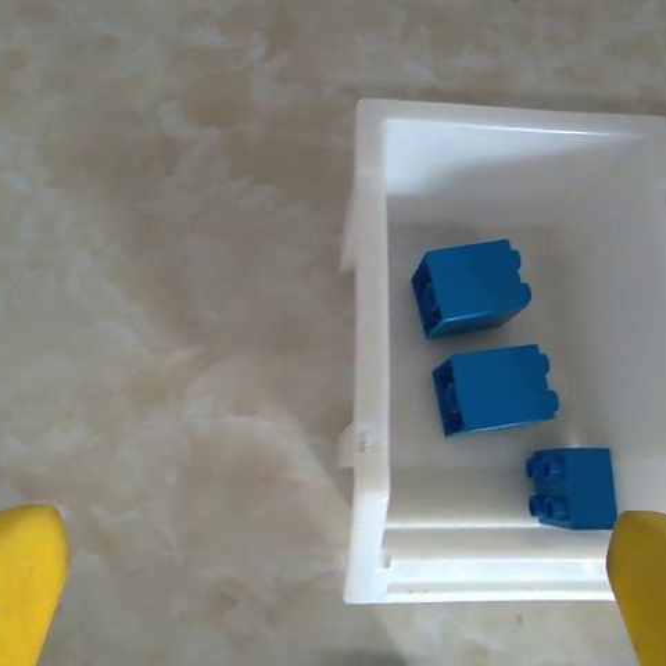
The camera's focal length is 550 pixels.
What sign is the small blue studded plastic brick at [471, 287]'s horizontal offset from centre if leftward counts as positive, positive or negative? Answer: Negative
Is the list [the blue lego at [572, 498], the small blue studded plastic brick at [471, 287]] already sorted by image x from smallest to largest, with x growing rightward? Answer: No
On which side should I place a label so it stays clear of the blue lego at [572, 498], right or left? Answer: Left
